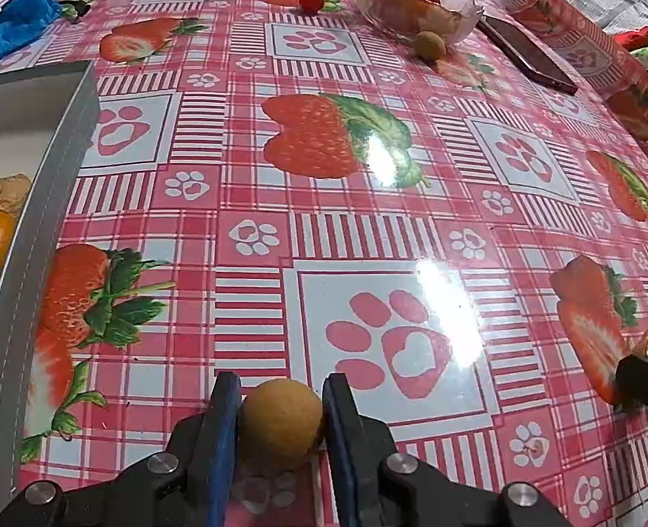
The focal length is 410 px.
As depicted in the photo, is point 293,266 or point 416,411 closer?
point 416,411

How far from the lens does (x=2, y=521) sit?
4.4 cm

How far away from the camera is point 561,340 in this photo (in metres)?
0.160

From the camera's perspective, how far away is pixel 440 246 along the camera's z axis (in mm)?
178

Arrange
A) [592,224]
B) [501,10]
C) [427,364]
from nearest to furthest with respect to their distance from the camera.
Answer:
[427,364], [592,224], [501,10]

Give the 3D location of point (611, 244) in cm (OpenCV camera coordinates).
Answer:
(18.7, -1.5, 21.6)

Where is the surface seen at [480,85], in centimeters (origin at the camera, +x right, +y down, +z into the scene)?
(13.1, -14.5, 29.4)

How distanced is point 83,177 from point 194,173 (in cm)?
5.5

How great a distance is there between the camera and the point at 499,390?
14.1cm

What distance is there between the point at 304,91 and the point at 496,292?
158 mm

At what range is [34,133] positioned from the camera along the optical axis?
0.568ft

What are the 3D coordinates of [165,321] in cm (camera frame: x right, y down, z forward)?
(-5.4, 2.0, 13.2)

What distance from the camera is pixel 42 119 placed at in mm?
176

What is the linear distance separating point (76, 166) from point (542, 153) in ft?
0.950

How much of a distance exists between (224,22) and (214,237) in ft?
0.739

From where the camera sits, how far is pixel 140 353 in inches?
4.87

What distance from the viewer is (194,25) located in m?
0.272

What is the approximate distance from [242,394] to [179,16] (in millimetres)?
311

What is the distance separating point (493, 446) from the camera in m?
0.127

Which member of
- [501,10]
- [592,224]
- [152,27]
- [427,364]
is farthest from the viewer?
[501,10]

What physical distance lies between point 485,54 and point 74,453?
441mm

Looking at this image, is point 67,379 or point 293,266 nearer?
point 67,379

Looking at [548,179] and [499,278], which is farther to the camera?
[548,179]
